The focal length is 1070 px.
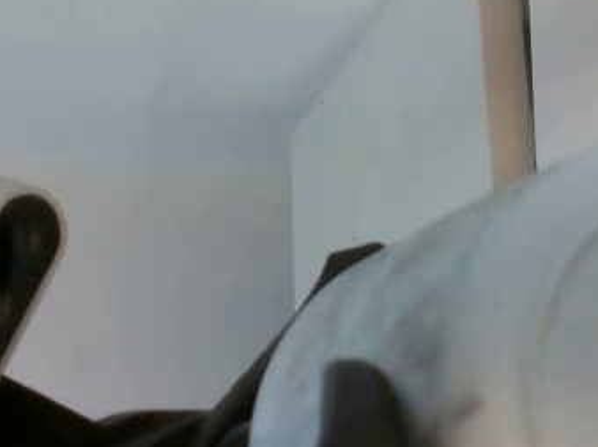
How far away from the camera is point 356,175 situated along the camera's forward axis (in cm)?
80.6

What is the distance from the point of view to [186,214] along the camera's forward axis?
3.516ft

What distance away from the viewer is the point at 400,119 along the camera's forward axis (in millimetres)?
725

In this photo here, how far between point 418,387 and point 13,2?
70.5cm

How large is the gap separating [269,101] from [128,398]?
322 millimetres

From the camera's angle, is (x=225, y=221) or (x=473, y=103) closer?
(x=473, y=103)

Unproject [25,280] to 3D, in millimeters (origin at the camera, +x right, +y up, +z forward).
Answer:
(-52, -11, 203)

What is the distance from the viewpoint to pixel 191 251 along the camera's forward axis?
107.1 cm

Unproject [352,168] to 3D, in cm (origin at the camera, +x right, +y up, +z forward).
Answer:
(4.1, 4.2, 81.5)

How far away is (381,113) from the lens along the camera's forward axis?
76.1cm

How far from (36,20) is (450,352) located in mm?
725

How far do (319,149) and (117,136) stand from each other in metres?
0.212

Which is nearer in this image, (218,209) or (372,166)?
(372,166)

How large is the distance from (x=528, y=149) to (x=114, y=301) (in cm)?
54.4

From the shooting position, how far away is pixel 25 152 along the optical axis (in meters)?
1.023

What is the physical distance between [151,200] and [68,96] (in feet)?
0.602

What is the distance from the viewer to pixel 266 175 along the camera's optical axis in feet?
3.581

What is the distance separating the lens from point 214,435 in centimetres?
10.1

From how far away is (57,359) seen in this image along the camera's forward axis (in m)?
1.013

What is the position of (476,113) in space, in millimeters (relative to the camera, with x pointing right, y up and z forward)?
(101, 63, 616)

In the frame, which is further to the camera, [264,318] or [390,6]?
[264,318]
